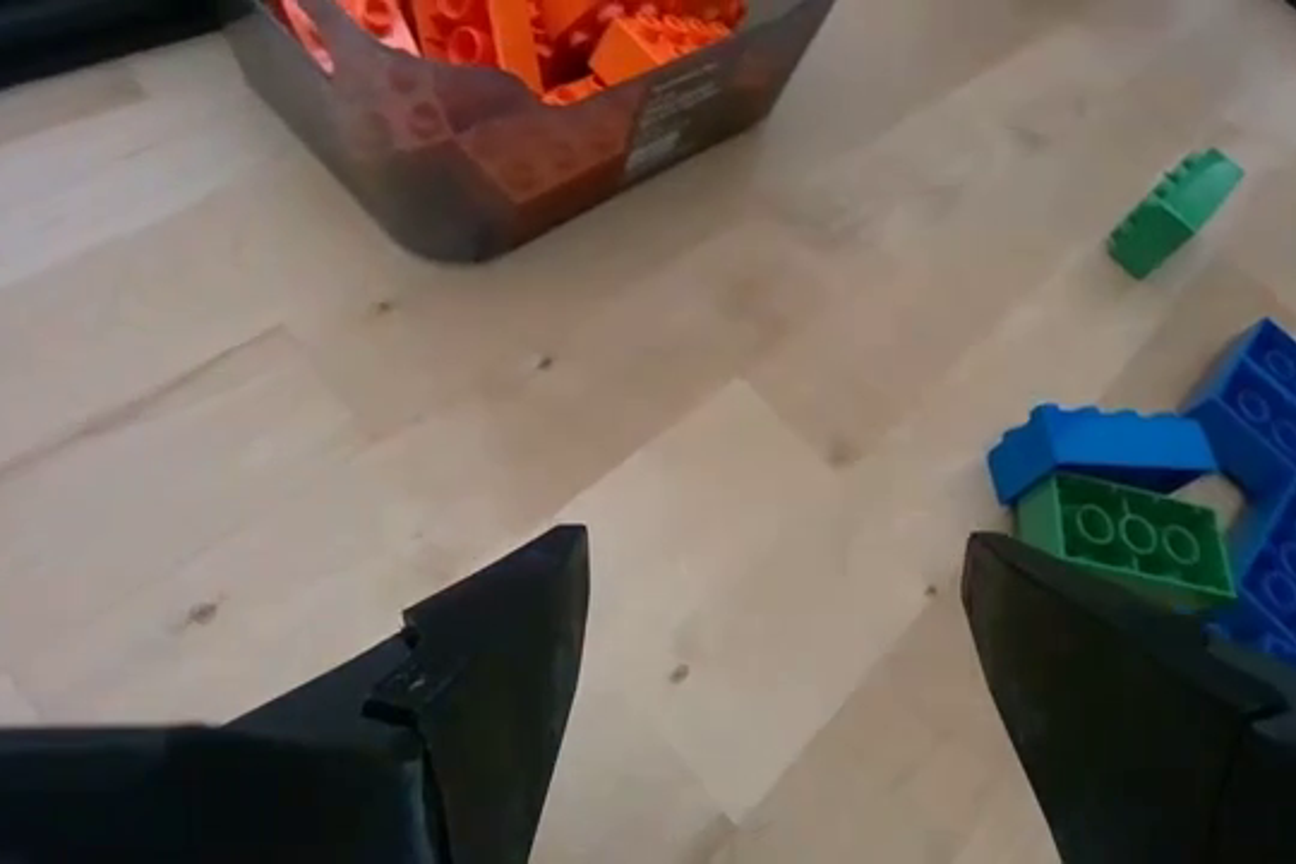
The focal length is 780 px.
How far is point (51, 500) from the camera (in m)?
0.193
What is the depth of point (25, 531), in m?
0.188
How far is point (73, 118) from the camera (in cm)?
24.1
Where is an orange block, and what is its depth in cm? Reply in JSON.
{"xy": [644, 39], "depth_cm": 25.3}
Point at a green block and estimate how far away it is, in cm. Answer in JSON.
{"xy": [1136, 536], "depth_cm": 25.7}
